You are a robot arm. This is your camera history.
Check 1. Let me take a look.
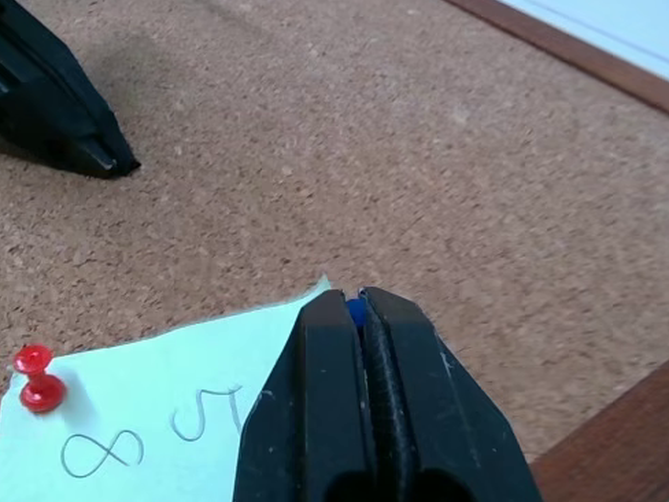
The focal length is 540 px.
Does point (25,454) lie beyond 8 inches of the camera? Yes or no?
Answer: no
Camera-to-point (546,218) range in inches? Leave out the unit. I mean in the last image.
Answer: 6.0
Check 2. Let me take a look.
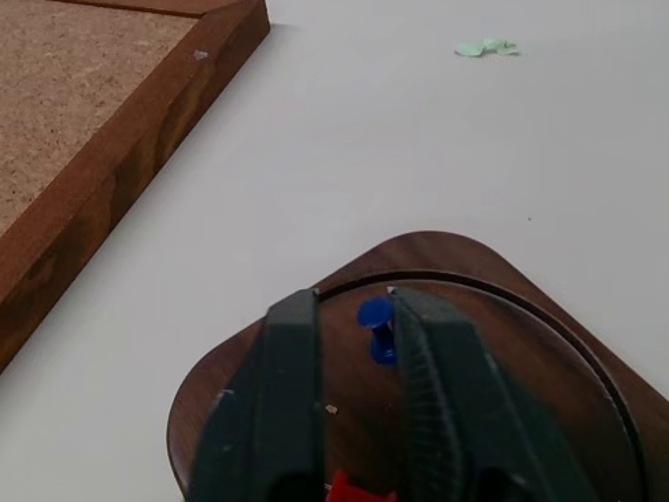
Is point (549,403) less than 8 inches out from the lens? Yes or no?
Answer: yes
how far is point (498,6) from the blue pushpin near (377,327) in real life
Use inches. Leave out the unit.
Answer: 7.0
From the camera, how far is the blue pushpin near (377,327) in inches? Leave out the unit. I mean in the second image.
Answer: 4.2
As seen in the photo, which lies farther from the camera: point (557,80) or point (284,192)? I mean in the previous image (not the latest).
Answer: point (557,80)
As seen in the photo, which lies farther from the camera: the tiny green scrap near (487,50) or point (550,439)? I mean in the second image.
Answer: tiny green scrap near (487,50)
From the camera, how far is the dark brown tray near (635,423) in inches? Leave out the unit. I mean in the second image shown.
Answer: 4.5
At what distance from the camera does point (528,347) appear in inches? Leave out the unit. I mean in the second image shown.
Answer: 4.9
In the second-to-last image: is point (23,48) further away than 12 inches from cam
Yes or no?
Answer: no
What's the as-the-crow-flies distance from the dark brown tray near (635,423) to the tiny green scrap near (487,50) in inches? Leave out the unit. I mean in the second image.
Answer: 5.8
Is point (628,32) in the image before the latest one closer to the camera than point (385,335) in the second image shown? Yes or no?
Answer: no
